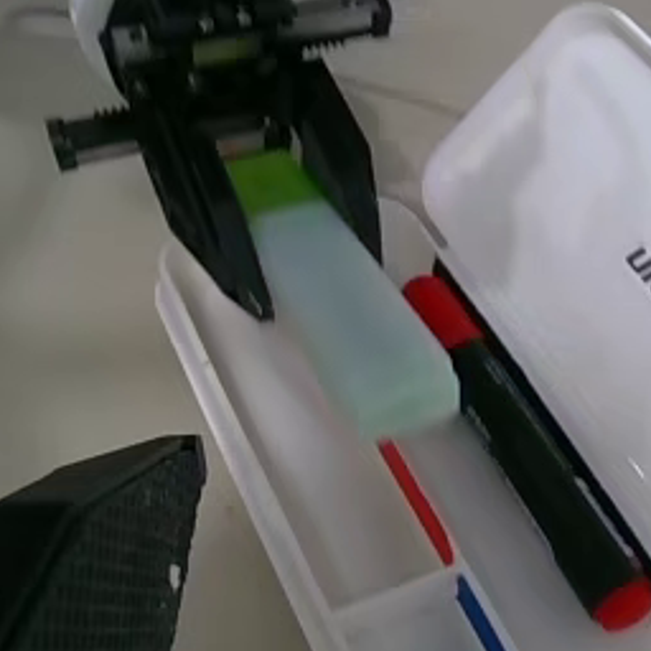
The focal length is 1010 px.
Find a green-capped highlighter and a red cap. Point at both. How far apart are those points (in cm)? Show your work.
Green-capped highlighter: at (370, 347), depth ≈ 23.5 cm
Red cap: at (443, 306), depth ≈ 30.3 cm
Gap in the image plane ≈ 2.1 cm
Depth gap = 30.3 - 23.5 = 6.8 cm
Distance = √(gap in the image plane² + depth gap²) = √(2.1² + 6.8²) = 7.1 cm
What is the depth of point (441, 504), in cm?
27.3
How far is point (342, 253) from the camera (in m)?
0.26
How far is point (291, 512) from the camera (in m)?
0.26
